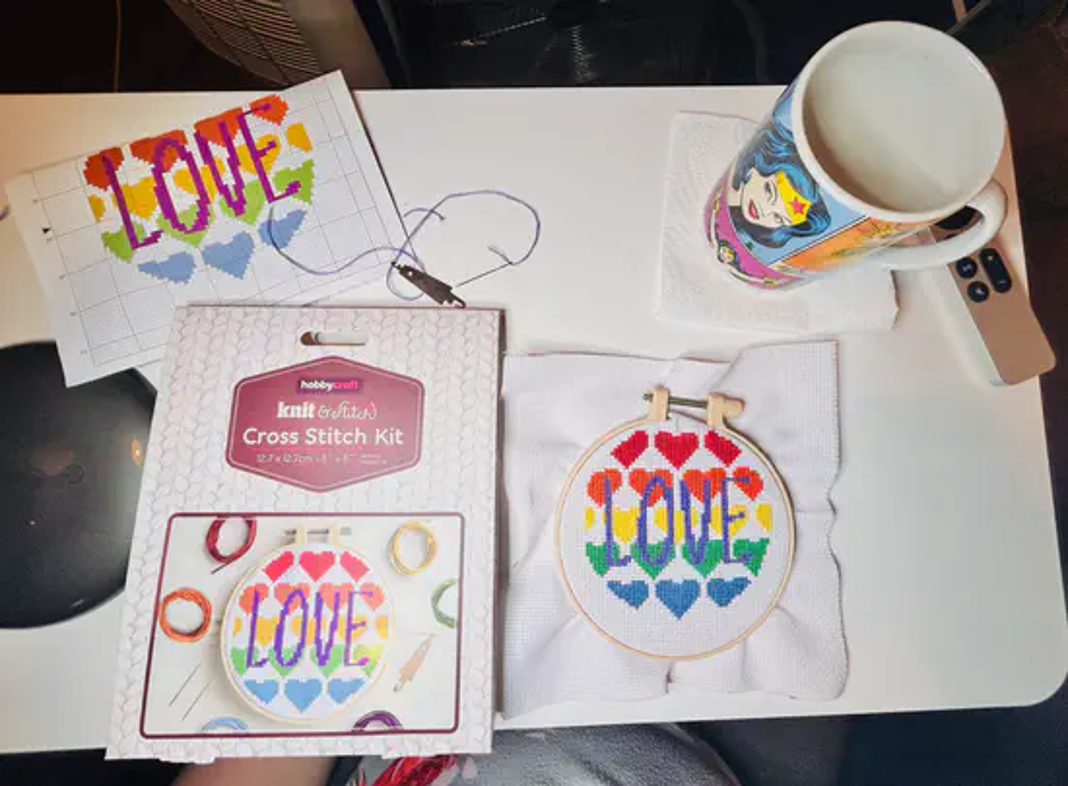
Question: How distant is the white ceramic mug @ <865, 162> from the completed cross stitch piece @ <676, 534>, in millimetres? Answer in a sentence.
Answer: The distance separating the completed cross stitch piece @ <676, 534> and the white ceramic mug @ <865, 162> is roughly 205mm.

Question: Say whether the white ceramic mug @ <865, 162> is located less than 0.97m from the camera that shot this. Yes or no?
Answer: Yes.

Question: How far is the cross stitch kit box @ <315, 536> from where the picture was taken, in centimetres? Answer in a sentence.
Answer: The cross stitch kit box @ <315, 536> is at a depth of 55.4cm.

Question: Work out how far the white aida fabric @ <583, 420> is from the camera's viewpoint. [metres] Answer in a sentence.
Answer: The z-distance from the camera to the white aida fabric @ <583, 420> is 0.584m.

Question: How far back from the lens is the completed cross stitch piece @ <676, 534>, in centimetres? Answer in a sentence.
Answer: From the lens, the completed cross stitch piece @ <676, 534> is about 55.8cm away.

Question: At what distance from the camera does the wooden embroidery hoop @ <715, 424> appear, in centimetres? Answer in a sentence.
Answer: The range from the camera to the wooden embroidery hoop @ <715, 424> is 57.3cm.

